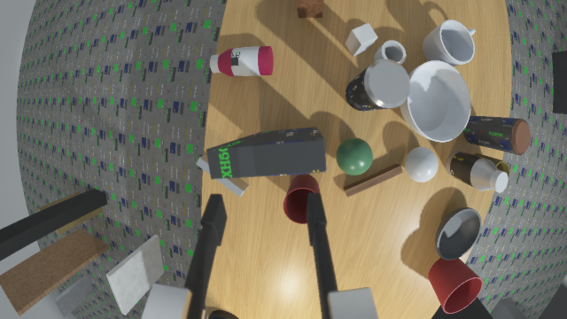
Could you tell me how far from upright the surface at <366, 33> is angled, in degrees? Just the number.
90
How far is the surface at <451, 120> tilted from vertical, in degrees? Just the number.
15
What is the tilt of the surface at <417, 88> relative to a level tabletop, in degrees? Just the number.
0
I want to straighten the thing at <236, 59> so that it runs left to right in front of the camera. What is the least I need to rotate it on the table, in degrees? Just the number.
1
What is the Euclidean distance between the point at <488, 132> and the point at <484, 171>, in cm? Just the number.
6.7
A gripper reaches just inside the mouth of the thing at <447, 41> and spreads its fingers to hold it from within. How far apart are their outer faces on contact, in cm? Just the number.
6.7
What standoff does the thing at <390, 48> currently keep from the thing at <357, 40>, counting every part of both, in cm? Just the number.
1.3
